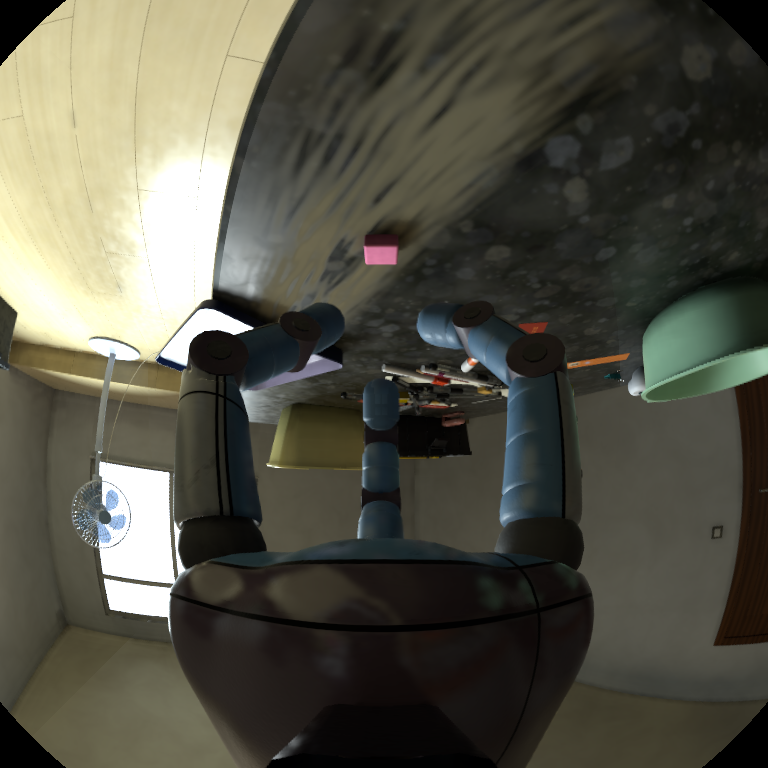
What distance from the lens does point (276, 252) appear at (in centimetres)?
16.5

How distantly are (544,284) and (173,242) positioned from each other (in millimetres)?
906

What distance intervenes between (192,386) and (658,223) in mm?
237

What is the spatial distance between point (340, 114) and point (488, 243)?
0.111 metres

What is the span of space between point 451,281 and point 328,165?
120 mm

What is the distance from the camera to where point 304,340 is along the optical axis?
0.316 feet

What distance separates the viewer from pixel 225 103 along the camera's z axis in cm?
30.6

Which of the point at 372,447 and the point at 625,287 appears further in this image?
the point at 625,287

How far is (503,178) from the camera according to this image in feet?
0.360

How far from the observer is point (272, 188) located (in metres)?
0.117

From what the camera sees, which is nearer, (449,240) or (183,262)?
(449,240)

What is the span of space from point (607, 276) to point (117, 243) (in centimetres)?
109.6

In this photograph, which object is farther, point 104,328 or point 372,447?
point 104,328

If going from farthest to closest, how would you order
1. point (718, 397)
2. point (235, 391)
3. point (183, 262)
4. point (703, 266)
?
point (718, 397) → point (183, 262) → point (703, 266) → point (235, 391)

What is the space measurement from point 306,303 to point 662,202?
0.849 feet

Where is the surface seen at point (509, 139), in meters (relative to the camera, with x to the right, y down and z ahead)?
(0.052, -0.101, 0.088)

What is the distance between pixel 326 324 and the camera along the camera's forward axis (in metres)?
0.110

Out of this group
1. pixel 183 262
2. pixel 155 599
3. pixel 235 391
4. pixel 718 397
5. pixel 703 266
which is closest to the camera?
pixel 235 391

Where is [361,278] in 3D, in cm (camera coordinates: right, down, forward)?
(-1.5, -7.2, 19.7)

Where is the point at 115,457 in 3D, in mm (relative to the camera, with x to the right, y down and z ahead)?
(-2549, 698, 1986)

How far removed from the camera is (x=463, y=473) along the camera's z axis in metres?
3.033

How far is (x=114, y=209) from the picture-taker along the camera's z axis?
45.5cm

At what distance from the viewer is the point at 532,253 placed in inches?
6.35
